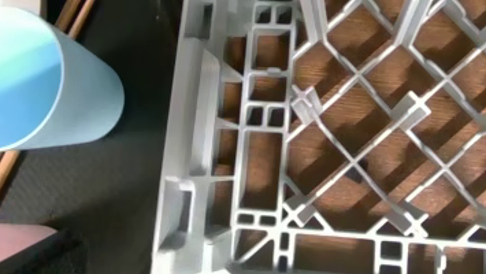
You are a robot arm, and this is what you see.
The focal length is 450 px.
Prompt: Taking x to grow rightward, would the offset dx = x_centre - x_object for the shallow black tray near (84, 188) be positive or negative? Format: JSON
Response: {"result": "positive"}

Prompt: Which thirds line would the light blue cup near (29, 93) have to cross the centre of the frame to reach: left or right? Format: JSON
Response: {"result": "right"}

